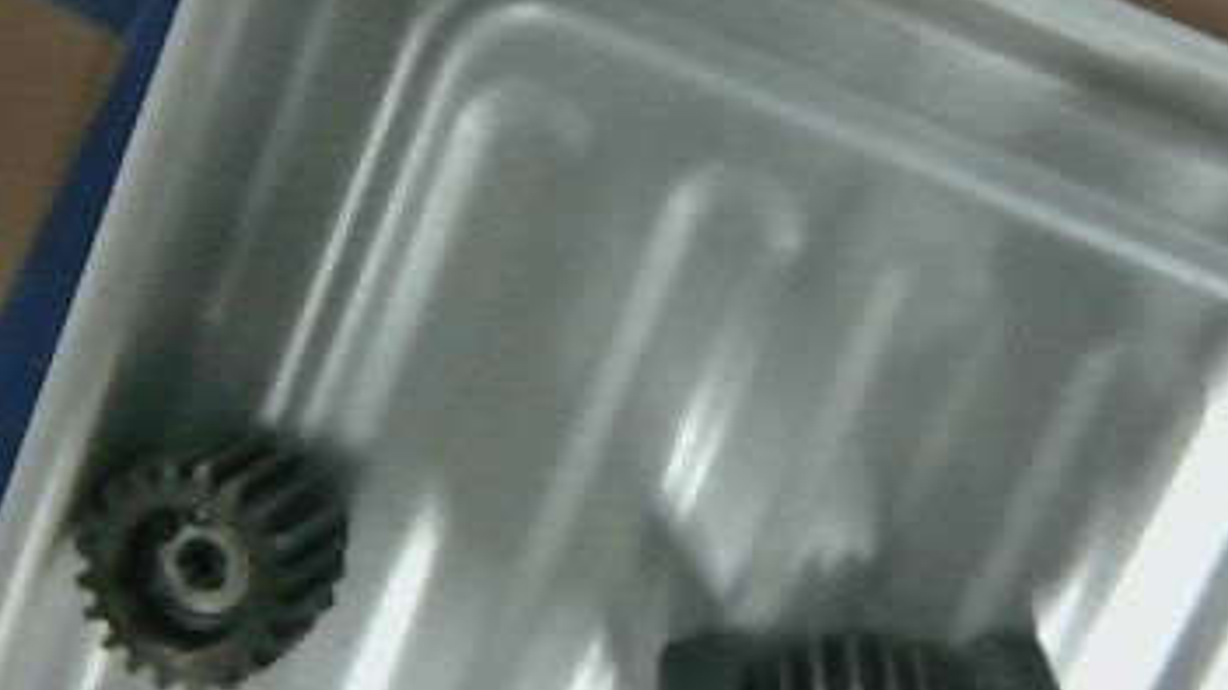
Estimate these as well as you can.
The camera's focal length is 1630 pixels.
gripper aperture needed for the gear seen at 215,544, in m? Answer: about 0.022 m
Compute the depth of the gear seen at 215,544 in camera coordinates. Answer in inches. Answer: about 5.7 in
